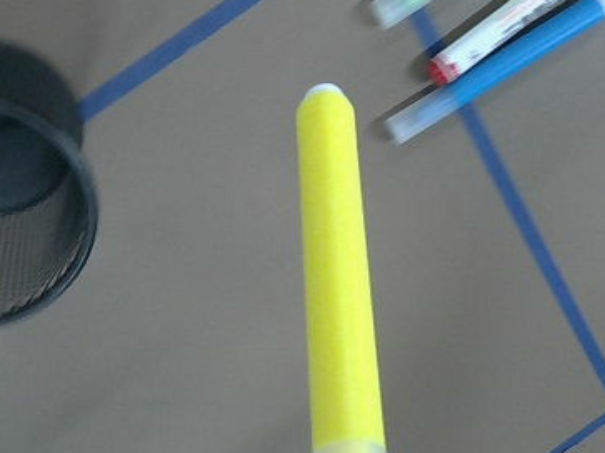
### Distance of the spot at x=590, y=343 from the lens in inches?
21.0

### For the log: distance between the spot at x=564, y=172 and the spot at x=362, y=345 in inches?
13.5

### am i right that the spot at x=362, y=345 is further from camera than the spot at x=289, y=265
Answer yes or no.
no

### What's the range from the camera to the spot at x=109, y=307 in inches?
16.1

